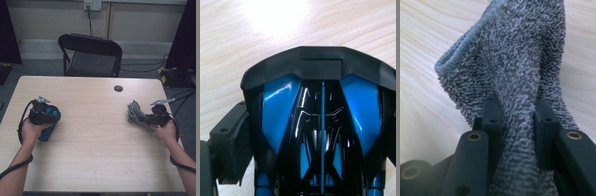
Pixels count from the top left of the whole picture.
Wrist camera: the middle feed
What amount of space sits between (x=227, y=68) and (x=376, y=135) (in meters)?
0.156

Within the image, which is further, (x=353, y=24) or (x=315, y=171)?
(x=353, y=24)

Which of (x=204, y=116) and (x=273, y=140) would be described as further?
(x=204, y=116)

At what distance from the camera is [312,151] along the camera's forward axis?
0.075 m

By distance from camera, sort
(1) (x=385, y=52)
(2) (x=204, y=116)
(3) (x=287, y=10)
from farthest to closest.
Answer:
(3) (x=287, y=10), (1) (x=385, y=52), (2) (x=204, y=116)

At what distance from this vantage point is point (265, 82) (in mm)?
73

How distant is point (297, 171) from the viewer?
76 millimetres

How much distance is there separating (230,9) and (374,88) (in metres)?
0.212

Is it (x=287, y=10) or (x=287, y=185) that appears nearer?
(x=287, y=185)

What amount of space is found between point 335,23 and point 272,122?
181 millimetres

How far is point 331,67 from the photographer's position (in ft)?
0.230

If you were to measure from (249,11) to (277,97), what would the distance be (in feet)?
0.603

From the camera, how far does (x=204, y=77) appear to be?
0.573 ft

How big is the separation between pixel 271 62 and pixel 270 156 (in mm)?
40

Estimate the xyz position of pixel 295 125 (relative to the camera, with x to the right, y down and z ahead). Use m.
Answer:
(-0.001, 0.012, 0.075)

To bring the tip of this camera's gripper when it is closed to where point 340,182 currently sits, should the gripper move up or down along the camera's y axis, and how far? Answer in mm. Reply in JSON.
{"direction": "down", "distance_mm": 29}

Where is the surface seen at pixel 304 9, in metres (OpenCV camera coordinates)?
(0.008, -0.112, 0.224)

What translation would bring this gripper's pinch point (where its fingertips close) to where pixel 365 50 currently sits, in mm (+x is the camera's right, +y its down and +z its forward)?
(65, -61, 85)

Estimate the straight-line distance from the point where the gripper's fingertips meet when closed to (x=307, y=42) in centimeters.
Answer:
11.1

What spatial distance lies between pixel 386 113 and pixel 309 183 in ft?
0.145

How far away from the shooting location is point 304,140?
0.247 feet

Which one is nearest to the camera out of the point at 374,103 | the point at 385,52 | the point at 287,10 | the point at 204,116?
the point at 374,103

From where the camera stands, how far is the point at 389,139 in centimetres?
7.8

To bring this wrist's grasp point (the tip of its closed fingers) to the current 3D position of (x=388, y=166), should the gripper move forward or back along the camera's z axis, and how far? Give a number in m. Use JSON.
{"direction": "forward", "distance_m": 0.031}

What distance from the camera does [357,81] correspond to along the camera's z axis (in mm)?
72

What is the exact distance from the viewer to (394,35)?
0.690ft

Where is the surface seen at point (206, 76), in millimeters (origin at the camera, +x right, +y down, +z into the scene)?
(-91, -21, 175)
